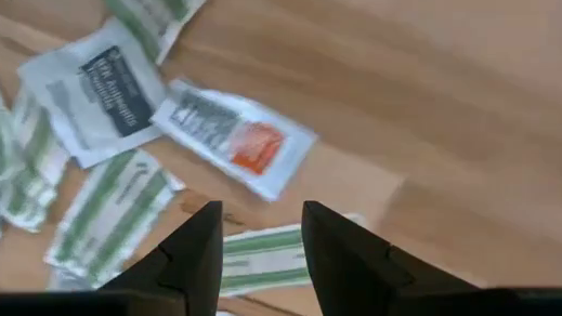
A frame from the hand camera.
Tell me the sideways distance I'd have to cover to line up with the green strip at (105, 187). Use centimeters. About 7.3 cm left.
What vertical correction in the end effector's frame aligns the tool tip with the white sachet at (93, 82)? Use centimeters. The gripper should go 3.1 cm up.
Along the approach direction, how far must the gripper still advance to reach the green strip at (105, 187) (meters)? Around 0.056 m to go.
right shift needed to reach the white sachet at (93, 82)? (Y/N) N
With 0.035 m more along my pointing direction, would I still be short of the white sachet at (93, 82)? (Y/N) Y
